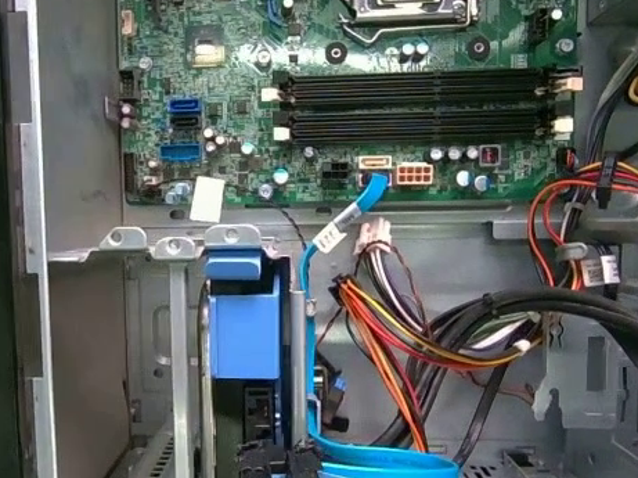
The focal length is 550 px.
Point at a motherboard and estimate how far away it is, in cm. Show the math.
Position in the image: (302, 58)
Edges: (121, 65), (576, 65)
Size in pixels = 576 - 121 = 455 px
Physical size ≈ 24.7 cm
Depth = focal length * physical size / size in pixels = 550 * 24.7 / 455 = 29.9 cm
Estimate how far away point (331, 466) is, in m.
0.176
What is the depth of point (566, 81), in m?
0.270
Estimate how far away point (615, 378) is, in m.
0.256
